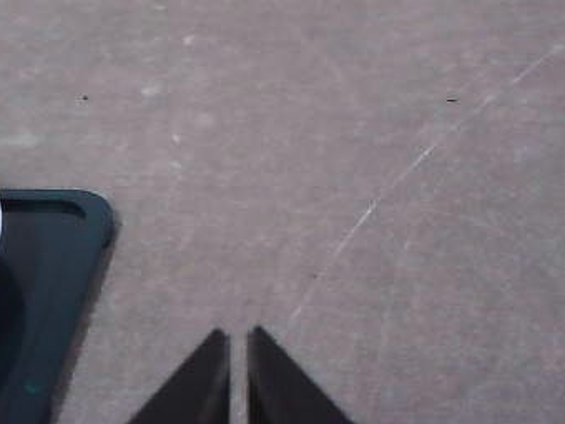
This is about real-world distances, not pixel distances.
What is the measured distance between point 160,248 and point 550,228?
0.181 meters

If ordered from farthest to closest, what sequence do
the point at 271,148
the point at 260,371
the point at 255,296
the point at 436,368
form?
the point at 271,148
the point at 255,296
the point at 436,368
the point at 260,371

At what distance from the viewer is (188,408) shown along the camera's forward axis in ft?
0.310

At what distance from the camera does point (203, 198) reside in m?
0.372

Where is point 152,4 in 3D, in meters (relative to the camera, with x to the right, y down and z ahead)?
(-0.105, -0.167, 0.591)

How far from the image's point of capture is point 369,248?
34.4cm

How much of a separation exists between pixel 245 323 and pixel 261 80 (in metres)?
0.221

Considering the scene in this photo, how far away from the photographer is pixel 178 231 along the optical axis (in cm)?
35.0

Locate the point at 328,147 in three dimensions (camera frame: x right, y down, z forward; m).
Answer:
(0.025, -0.036, 0.415)

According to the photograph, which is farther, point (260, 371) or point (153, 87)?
point (153, 87)

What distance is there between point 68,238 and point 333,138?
16.0 cm

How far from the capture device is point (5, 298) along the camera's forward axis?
0.303 m

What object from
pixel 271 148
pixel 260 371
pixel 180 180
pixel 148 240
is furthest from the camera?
pixel 271 148

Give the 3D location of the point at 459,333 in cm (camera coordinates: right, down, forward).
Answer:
(6.9, 4.7, 30.1)

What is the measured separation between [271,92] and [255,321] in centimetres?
20.3

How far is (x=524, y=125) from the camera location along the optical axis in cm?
43.9

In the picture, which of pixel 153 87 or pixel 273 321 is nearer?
pixel 273 321

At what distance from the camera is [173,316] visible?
0.997ft

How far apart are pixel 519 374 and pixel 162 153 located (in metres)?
0.214

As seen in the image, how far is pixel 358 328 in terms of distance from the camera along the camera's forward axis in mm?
302

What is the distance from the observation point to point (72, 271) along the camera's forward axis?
314 mm

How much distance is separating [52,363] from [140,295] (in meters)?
0.052

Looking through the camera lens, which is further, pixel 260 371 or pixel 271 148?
pixel 271 148
